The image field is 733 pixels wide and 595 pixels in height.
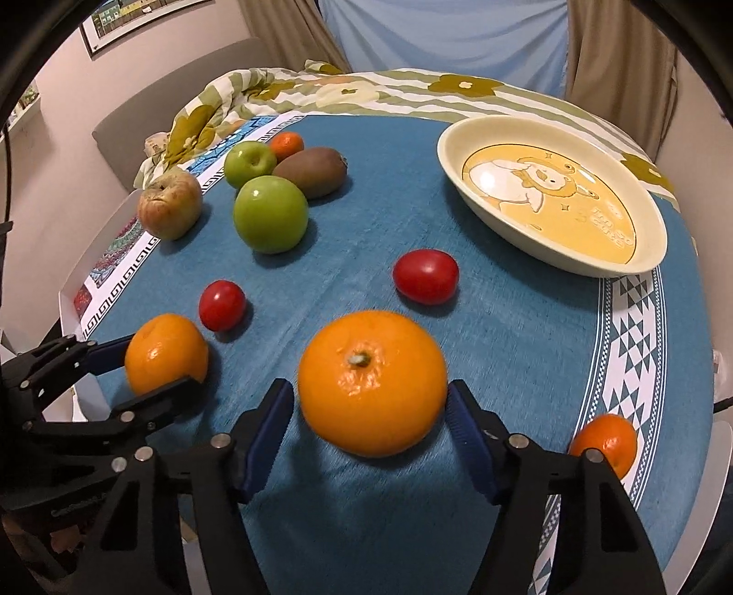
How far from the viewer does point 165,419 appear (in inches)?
3.95

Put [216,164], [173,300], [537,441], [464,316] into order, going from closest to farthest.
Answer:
[537,441] → [464,316] → [173,300] → [216,164]

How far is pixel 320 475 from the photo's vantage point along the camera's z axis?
0.383 feet

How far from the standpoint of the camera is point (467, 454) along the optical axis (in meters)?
0.079

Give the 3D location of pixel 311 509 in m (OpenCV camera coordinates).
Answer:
(-0.027, 0.094, 0.108)

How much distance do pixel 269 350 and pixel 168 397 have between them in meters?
0.065

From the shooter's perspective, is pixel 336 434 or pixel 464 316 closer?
pixel 336 434

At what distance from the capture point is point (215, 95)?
2.289 feet

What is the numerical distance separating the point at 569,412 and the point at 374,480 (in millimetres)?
103

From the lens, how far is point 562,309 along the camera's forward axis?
0.447ft

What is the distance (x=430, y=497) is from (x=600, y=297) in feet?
0.514

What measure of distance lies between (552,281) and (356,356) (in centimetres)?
13.4

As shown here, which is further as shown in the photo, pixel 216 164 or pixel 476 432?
pixel 216 164

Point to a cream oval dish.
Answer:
(457, 182)

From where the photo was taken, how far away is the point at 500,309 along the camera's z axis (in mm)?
143

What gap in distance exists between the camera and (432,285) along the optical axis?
5.33 inches

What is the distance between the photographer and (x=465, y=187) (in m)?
0.145

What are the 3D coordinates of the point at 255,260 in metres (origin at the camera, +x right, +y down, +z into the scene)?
(-0.082, -0.039, 0.193)
